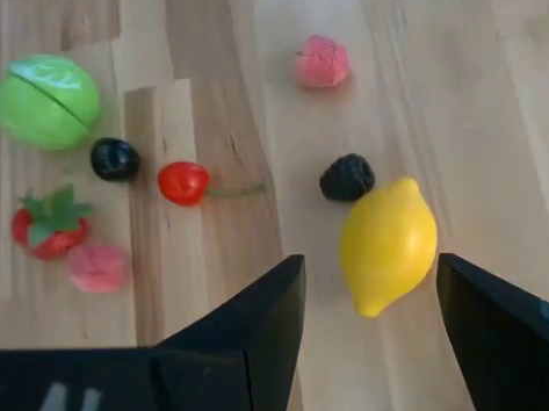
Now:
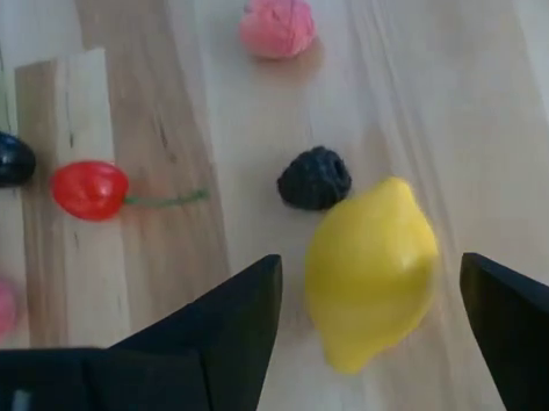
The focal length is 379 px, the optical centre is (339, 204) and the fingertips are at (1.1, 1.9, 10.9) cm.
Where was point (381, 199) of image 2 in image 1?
[396, 190]
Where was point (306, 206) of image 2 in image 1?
[341, 198]
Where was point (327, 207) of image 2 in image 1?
[357, 198]
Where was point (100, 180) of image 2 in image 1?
[191, 176]
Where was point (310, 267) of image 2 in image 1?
[343, 245]
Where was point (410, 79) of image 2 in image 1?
[421, 103]
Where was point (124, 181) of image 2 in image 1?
[206, 177]
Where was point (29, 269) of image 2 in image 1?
[133, 242]
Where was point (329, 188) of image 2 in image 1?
[358, 184]
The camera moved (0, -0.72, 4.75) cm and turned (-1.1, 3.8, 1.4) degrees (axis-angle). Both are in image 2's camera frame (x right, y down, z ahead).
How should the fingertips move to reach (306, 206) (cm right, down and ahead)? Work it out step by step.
Same point in image 1: (341, 198)
Lens distortion: small
Without the rotation = (341, 198) rotated by (1.1, -3.8, -1.4) degrees = (316, 191)
Disparity in y = 191 - 206 = -15 px
Pixels from centre = 191 - 204 = -13 px
Depth = (focal length * move down - pixels from centre * move ahead) / disparity = (379 * (-0.72) - (-13) * 4.75) / (-15) = (-272.88 - (-61.75)) / (-15) = -211.13 / (-15) = 14.1 cm
Right of the camera = (x - centre x) * depth / focal length = (306 - 339) * 14.1 / 379 = -1.2 cm
Down from the camera = (y - centre y) * depth / focal length = (206 - 204) * 14.1 / 379 = 0.1 cm
Offset = (right, down, depth) - fingertips = (-1.2, 0.1, 14.1) - (1.1, 1.9, 10.9) = (-2.3, -1.8, 3.2) cm
Would the fingertips close on that exact spot? no
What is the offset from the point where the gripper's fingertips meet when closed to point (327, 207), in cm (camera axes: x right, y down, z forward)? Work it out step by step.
Same point in image 1: (357, 198)
Lens distortion: small
Without the rotation = (357, 198) rotated by (1.1, -3.8, -1.4) degrees = (332, 191)
Disparity in y = 191 - 207 = -16 px
Pixels from centre = 191 - 204 = -13 px
Depth = (focal length * move down - pixels from centre * move ahead) / disparity = (379 * (-0.72) - (-13) * 4.75) / (-16) = (-272.88 - (-61.75)) / (-16) = -211.13 / (-16) = 13.2 cm
Right of the camera = (x - centre x) * depth / focal length = (327 - 339) * 13.2 / 379 = -0.4 cm
Down from the camera = (y - centre y) * depth / focal length = (207 - 204) * 13.2 / 379 = 0.1 cm
Offset = (right, down, depth) - fingertips = (-0.4, 0.1, 13.2) - (1.1, 1.9, 10.9) = (-1.5, -1.8, 2.3) cm
Would the fingertips close on that exact spot? no
